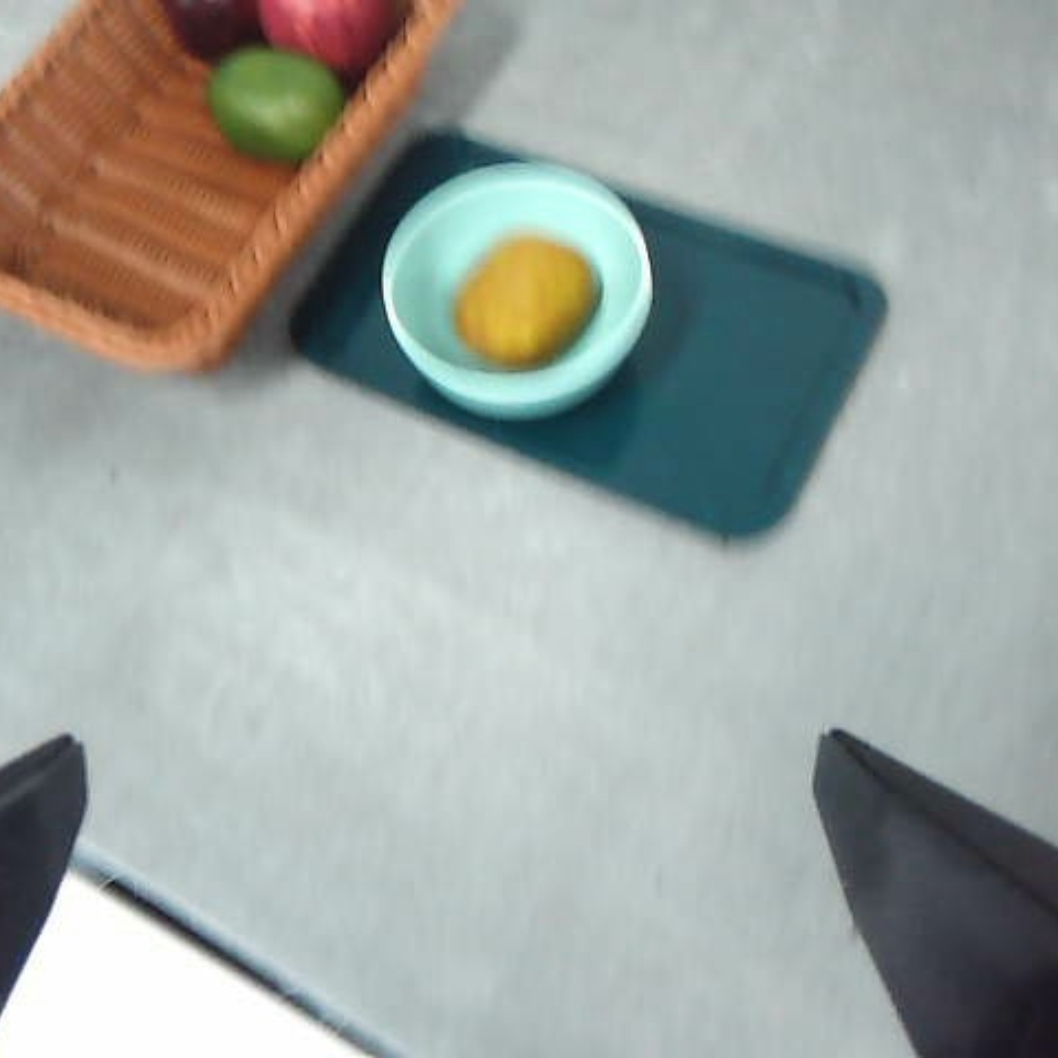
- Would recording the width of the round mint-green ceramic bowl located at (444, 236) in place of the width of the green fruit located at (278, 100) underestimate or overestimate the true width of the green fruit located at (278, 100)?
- overestimate
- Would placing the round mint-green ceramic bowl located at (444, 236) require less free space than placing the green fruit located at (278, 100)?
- no
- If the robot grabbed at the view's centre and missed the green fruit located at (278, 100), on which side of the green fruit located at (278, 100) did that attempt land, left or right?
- right
